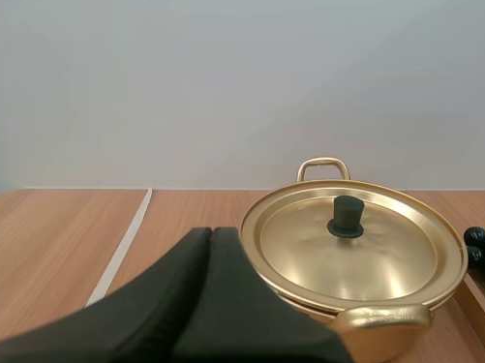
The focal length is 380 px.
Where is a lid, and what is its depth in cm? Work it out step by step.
Location: (336, 244)
Edge pixels: (258, 201), (448, 298)
Size in pixels = √((448 - 258)² + (298 - 201)²) = 213 px
Physical size ≈ 17.1 cm
Depth = focal length · physical size / size in pixels = 380 · 17.1 / 213 = 30.5 cm
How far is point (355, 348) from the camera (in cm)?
24.5
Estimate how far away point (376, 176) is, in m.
0.51
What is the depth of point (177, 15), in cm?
42.8
